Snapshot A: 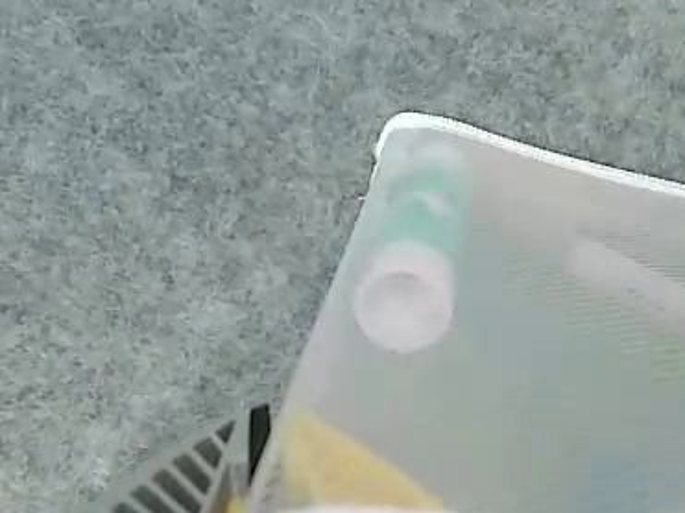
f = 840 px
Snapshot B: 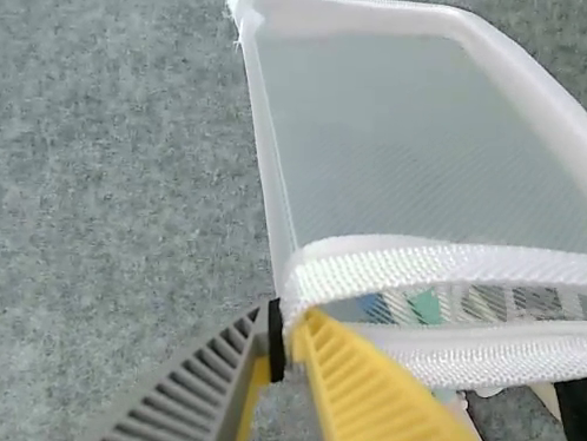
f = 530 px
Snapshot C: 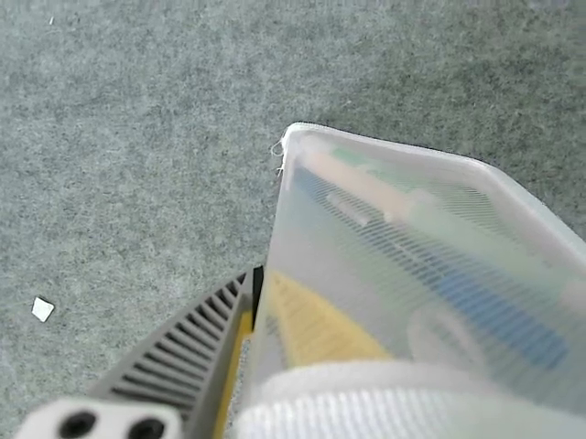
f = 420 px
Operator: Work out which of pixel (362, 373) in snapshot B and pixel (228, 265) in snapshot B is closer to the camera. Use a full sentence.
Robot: Looking at pixel (362, 373) in snapshot B and pixel (228, 265) in snapshot B, the camera sits closer to pixel (362, 373) in snapshot B.
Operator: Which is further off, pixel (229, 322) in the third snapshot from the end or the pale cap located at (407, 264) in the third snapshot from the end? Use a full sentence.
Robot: Comparing the pale cap located at (407, 264) in the third snapshot from the end and pixel (229, 322) in the third snapshot from the end, the more distant object is pixel (229, 322) in the third snapshot from the end.
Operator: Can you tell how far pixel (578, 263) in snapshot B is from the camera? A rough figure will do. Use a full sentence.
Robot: Pixel (578, 263) in snapshot B sits 13 cm from the camera.
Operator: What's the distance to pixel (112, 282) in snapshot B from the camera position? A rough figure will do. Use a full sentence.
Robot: The range from the camera to pixel (112, 282) in snapshot B is 27 cm.
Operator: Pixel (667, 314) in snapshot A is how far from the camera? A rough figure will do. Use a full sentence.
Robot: By my estimate, pixel (667, 314) in snapshot A is 19 cm from the camera.
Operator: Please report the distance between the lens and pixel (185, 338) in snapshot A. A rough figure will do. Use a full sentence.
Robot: The distance from the camera to pixel (185, 338) in snapshot A is 25 cm.
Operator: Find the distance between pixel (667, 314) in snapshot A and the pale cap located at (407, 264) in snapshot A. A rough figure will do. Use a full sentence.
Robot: The estimated distance from the pale cap located at (407, 264) in snapshot A to pixel (667, 314) in snapshot A is 6 cm.
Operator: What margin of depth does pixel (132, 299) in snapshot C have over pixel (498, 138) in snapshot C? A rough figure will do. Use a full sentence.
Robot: How much farther pixel (132, 299) in snapshot C is than pixel (498, 138) in snapshot C from the camera: 3 cm.
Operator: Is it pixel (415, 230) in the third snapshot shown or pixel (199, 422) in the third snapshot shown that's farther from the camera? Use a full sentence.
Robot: From the camera's viewpoint, the farther of pixel (415, 230) in the third snapshot shown and pixel (199, 422) in the third snapshot shown is pixel (415, 230) in the third snapshot shown.
